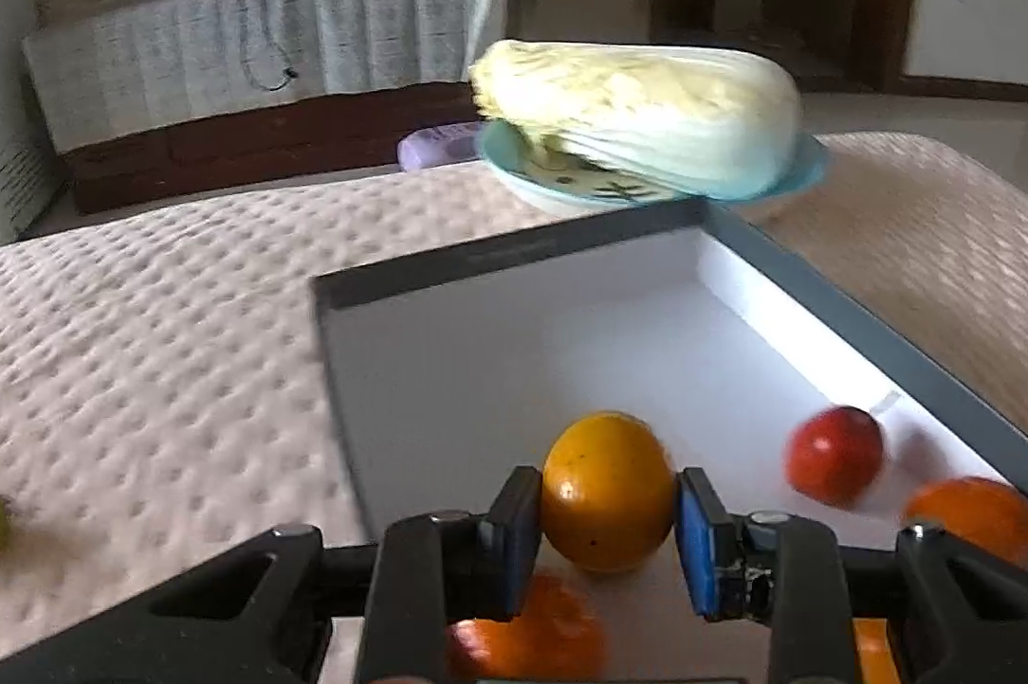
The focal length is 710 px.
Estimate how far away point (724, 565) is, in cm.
10.4
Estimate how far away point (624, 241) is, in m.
0.301
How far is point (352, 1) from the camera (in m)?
1.405
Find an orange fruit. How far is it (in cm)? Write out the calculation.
Location: (609, 479)
Edges: (603, 571), (613, 412)
Size in pixels = √((613 − 603)² + (571 − 412)²) = 159 px
True size ≈ 3.4 cm
Distance = focal length × true size ÷ size in pixels = 710 × 3.4 ÷ 159 = 15.2 cm
